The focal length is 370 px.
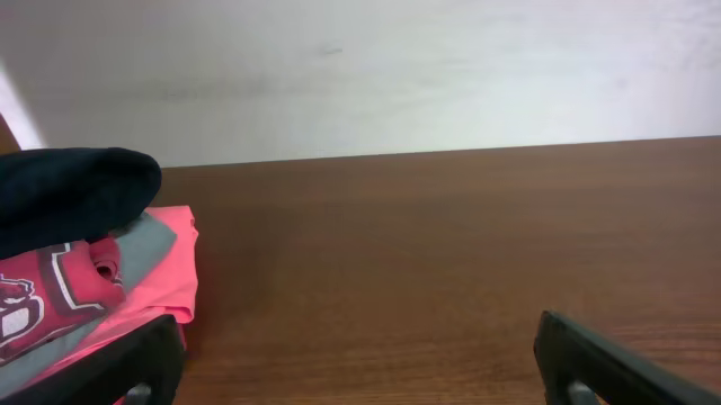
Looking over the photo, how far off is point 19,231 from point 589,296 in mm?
436

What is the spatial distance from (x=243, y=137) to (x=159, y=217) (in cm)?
28.0

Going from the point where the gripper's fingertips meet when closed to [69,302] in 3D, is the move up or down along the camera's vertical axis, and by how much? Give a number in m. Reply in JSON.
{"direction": "down", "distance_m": 0.024}

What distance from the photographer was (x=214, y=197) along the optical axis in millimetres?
533

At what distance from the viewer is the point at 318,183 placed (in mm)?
550

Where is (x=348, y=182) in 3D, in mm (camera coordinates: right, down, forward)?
(-19, -31, 548)

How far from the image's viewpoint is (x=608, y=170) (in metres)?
0.53

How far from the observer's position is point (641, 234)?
0.40 m

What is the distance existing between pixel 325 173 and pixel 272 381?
0.36 metres

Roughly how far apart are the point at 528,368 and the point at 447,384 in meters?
0.06

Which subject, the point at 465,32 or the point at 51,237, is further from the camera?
the point at 465,32

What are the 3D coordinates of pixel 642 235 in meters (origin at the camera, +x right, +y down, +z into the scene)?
(0.309, 0.035, 0.397)

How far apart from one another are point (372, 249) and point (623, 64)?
1.656 feet

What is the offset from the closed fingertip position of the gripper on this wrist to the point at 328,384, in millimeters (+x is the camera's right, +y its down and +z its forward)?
(-23, 99, 172)

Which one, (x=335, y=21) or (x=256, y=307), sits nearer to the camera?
(x=256, y=307)

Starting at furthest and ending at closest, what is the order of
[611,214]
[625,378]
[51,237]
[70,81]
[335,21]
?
[70,81], [335,21], [611,214], [51,237], [625,378]

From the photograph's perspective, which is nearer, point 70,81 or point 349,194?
point 349,194

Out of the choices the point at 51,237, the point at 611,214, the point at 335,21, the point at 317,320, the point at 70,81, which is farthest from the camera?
the point at 70,81

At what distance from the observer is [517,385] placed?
0.26 meters

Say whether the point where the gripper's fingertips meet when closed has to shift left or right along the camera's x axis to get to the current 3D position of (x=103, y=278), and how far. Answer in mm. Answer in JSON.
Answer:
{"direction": "left", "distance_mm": 158}

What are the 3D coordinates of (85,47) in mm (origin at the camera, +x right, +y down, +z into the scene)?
(-424, -239, 555)

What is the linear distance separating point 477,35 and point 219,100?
41.7 cm

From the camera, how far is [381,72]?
0.57m

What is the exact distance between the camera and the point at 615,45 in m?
0.55

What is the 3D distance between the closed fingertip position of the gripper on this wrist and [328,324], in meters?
0.23

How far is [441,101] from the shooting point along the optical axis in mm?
593

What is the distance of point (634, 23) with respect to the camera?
0.54 metres
